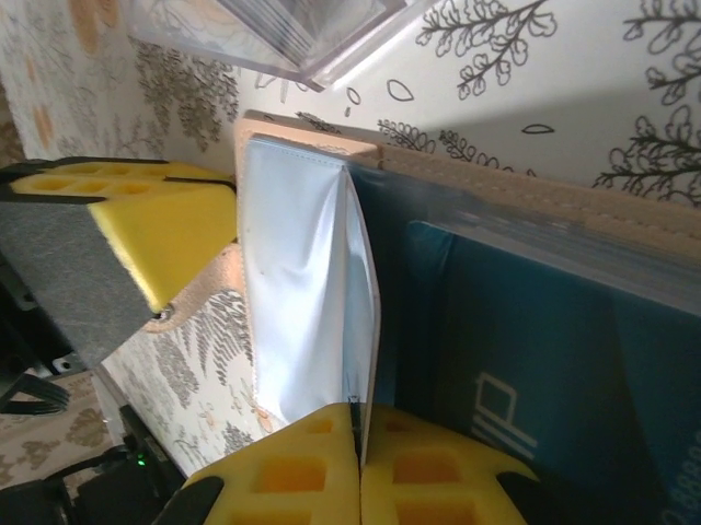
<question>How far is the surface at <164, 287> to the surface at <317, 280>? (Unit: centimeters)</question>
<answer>4.5</answer>
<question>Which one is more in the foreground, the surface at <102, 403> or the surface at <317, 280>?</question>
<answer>surface at <317, 280></answer>
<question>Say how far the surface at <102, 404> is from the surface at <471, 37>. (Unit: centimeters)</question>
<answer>68.7</answer>
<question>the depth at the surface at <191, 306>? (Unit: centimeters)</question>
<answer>18.3</answer>
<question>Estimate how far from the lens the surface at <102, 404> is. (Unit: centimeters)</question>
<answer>59.6</answer>
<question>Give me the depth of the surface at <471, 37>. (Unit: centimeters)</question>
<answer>7.1</answer>
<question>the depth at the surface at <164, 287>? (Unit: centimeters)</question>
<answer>12.2</answer>
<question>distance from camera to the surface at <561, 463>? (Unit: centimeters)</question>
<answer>6.5</answer>
